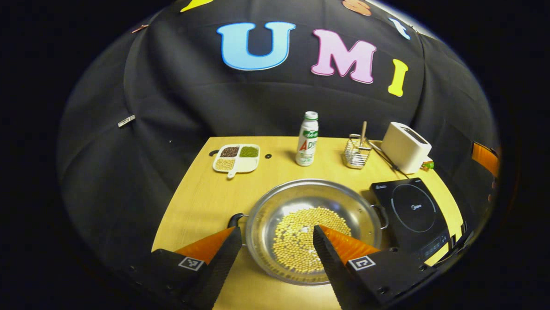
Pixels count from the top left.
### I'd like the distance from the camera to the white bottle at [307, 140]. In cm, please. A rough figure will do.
Close to 44 centimetres.

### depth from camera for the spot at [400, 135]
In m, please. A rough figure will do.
Looks like 0.45 metres.

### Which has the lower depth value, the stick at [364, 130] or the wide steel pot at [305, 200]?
The wide steel pot.

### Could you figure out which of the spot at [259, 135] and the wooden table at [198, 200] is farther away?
The spot at [259, 135] sits farther back.

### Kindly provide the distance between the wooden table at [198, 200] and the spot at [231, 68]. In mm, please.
I'd say 580 millimetres.

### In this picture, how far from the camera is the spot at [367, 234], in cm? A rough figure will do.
About 24 centimetres.

